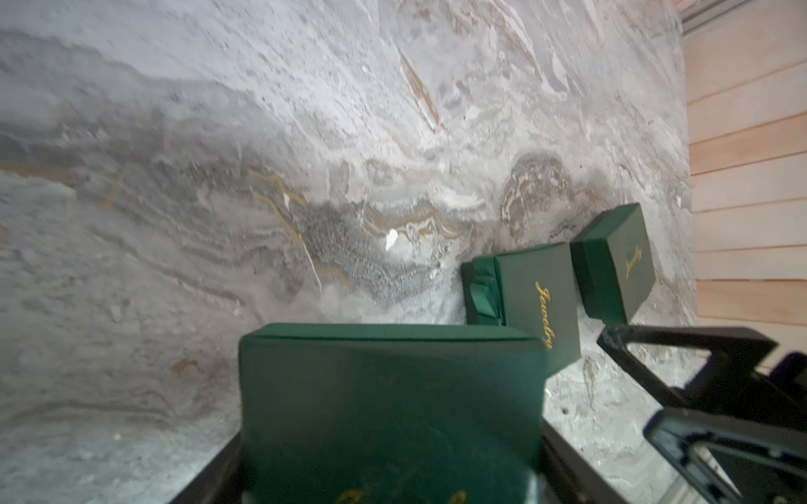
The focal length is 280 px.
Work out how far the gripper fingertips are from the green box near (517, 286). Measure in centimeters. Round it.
I'd put it at 12 cm.
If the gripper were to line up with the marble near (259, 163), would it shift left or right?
Left for the marble near (259, 163).
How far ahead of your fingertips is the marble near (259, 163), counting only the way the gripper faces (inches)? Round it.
3 in along the approach axis.
